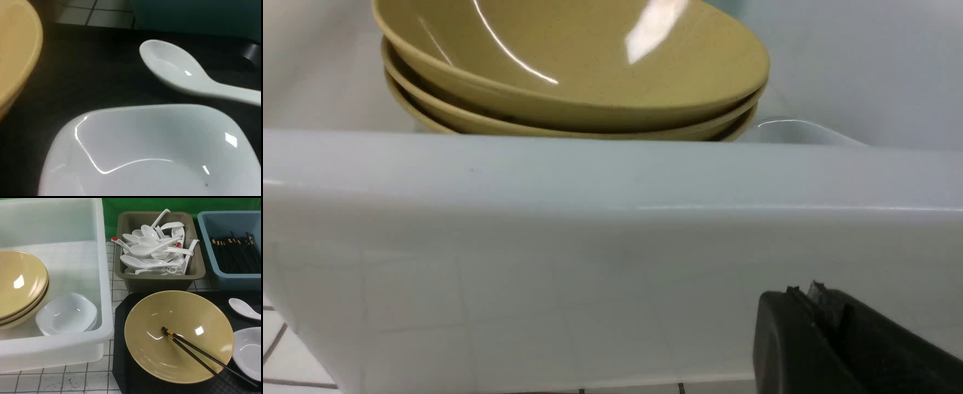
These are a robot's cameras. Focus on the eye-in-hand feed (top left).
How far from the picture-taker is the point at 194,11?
1.286 ft

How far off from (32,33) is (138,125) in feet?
0.297

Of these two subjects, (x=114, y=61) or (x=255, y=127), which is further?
(x=114, y=61)

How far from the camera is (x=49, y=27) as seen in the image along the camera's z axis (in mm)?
431

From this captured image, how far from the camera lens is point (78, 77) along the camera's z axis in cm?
37.8

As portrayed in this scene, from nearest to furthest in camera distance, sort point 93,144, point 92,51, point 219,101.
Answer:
1. point 93,144
2. point 219,101
3. point 92,51

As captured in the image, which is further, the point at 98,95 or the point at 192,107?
the point at 98,95

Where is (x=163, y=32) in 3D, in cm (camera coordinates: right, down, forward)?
(3.1, -6.4, 41.1)

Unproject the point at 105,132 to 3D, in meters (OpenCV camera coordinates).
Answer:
(-0.017, 0.023, 0.291)

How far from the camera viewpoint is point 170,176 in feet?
0.927

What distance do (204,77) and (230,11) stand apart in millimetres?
78

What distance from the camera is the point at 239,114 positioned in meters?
0.331

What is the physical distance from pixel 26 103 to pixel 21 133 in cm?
3.4

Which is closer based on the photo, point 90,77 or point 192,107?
point 192,107

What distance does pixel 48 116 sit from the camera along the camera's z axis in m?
0.341

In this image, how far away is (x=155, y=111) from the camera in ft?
0.979

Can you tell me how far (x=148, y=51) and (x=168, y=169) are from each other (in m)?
0.121

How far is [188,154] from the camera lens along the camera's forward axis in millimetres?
290

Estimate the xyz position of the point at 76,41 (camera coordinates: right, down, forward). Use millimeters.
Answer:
(-52, -55, 423)

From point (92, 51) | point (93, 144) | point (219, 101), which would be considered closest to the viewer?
point (93, 144)

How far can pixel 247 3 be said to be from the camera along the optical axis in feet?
1.220

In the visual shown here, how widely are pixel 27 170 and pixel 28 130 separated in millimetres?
39

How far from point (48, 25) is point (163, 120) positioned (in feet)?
0.632
